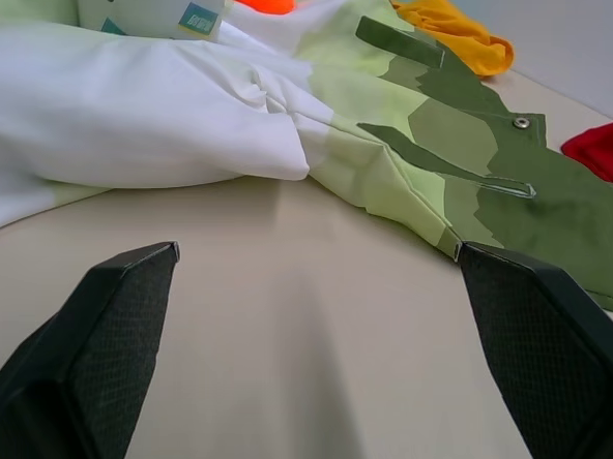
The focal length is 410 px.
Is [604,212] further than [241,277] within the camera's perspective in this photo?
Yes

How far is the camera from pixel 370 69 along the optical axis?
393 mm

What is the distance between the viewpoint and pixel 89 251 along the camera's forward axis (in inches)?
5.65

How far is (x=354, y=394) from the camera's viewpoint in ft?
0.440

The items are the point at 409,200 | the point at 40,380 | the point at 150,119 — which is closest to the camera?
the point at 40,380

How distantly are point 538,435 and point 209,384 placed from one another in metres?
0.086

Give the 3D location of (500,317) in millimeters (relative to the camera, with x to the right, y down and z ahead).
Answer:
(39, 18, 83)

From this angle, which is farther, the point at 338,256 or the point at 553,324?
the point at 338,256

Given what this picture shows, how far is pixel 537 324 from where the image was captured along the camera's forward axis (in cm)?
7.1

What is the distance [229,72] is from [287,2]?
0.745ft

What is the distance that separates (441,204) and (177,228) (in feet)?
0.423

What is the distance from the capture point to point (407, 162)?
0.240 m

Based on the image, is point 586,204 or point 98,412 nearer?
point 98,412

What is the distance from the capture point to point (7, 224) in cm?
14.6

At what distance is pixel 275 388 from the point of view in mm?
128

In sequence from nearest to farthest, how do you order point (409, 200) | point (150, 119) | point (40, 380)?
point (40, 380)
point (150, 119)
point (409, 200)

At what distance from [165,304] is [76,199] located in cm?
10.2

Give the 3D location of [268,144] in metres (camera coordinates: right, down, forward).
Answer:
(-0.016, -0.036, 0.172)

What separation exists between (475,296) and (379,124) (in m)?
0.180

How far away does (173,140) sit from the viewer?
5.96 inches

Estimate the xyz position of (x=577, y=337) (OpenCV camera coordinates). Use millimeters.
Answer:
(41, 16, 62)

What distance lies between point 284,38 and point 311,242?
0.249m

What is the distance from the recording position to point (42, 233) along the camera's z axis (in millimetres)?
145
